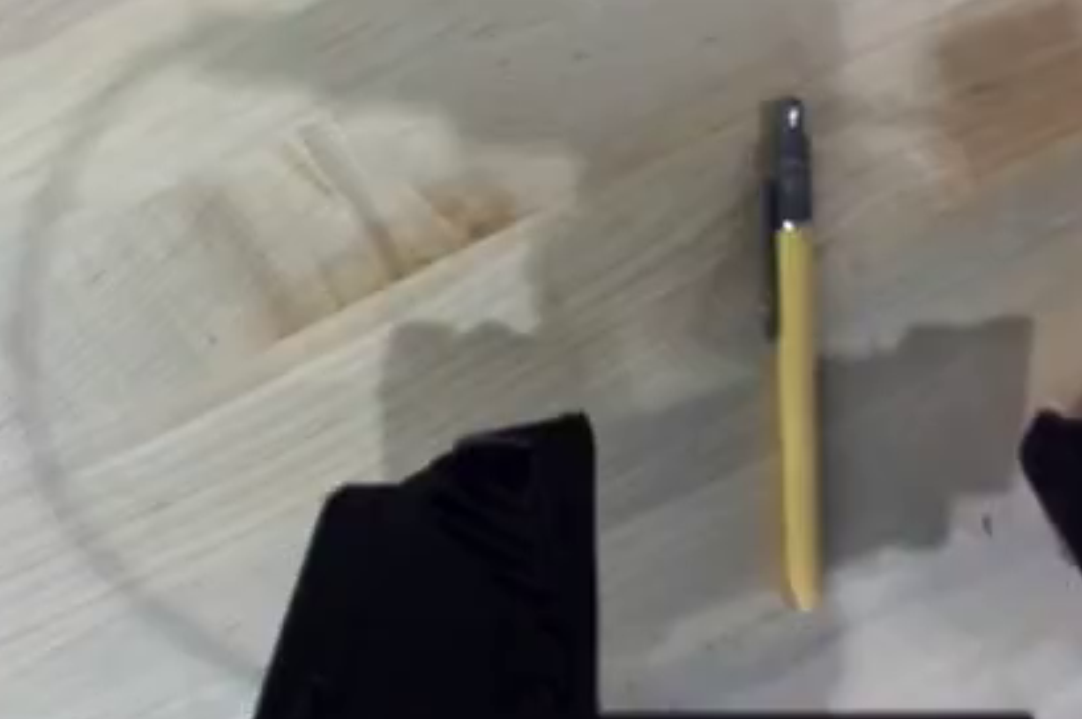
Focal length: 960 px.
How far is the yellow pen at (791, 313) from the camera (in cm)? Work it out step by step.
Actual size ≈ 14.5 cm
Edges: (784, 101), (803, 609)
Size in pixels = √((803 - 784)² + (609 - 101)²) = 508 px
Distance from the camera = focal length · actual size / size in pixels = 960 · 14.5 / 508 = 27.4 cm
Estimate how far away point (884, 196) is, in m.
0.27
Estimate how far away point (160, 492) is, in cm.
26.3
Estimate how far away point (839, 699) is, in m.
0.30
